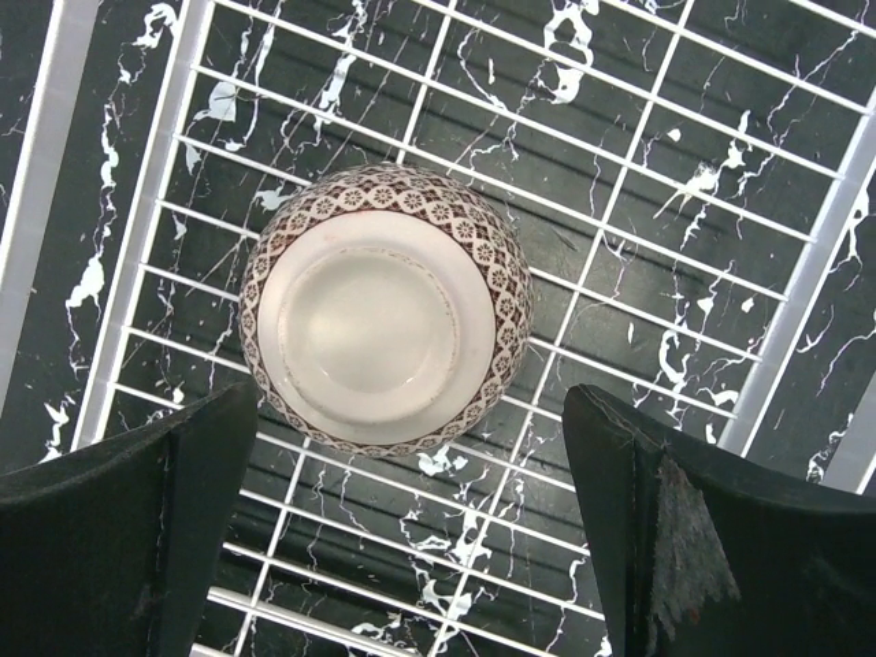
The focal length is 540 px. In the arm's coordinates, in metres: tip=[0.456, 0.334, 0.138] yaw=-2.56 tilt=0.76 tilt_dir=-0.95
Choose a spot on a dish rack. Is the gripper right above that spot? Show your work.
Dish rack: pixel (448, 550)
Spot straight below the gripper: (412, 385)
Error right in the image ≈ 0.012 m
Error up in the image ≈ -0.114 m
Image right, in the arm's axes = (cos(yaw), sin(yaw)) = (cos(-2.56), sin(-2.56)) = (-0.836, -0.549)
Image up, in the arm's axes = (-sin(yaw), cos(yaw)) = (0.549, -0.836)
Move = error right · image right + error up · image up = 0.012 · (-0.836, -0.549) + (-0.114) · (0.549, -0.836) = (-0.073, 0.089) m
Target = tip + move = (0.456, 0.334) + (-0.073, 0.089) = (0.383, 0.423) m
Distance to move = √((-0.073)² + 0.089²) = 0.115 m
Lined up (within 0.02 m)? 0.115 ≥ 0.02, so no
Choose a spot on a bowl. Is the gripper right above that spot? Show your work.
Bowl: pixel (388, 288)
Spot straight below the gripper: (412, 385)
Error right in the image ≈ -0.006 m
Error up in the image ≈ 0.029 m
Image right, in the arm's axes = (cos(yaw), sin(yaw)) = (cos(-2.56), sin(-2.56)) = (-0.836, -0.549)
Image up, in the arm's axes = (-sin(yaw), cos(yaw)) = (0.549, -0.836)
Move = error right · image right + error up · image up = -0.006 · (-0.836, -0.549) + 0.029 · (0.549, -0.836) = (0.021, -0.021) m
Target = tip + move = (0.456, 0.334) + (0.021, -0.021) = (0.477, 0.313) m
Distance to move = √(0.021² + (-0.021)²) = 0.030 m
Lined up (within 0.02 m)? 0.030 ≥ 0.02, so no
